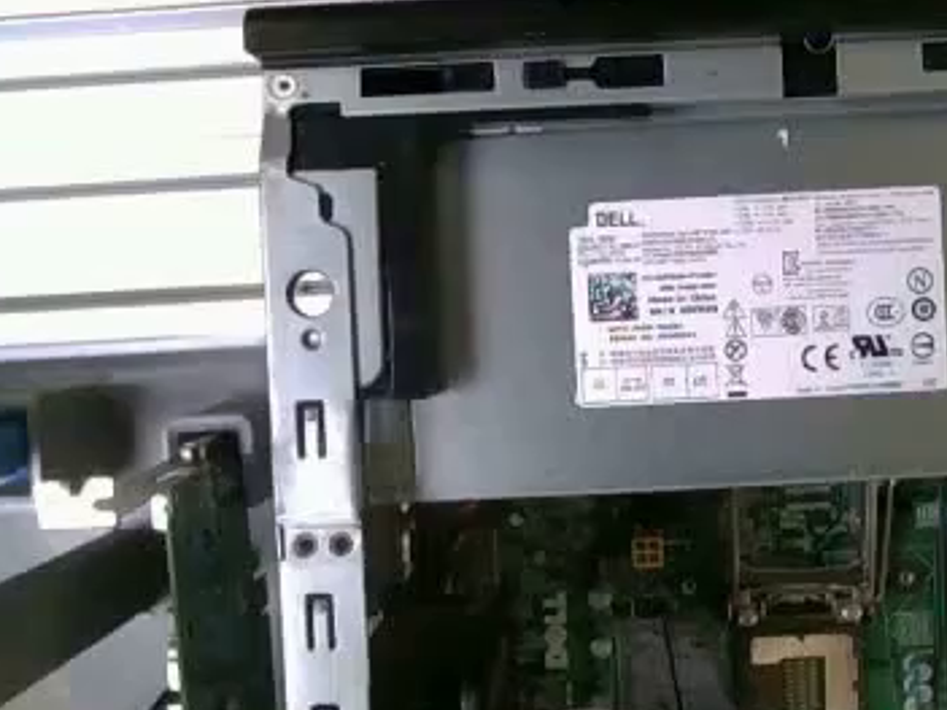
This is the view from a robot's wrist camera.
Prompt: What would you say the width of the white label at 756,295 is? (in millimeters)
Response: 42mm

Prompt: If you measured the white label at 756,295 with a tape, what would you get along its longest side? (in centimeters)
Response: 7.7cm

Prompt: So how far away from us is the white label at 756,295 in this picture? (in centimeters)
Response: 22.2cm

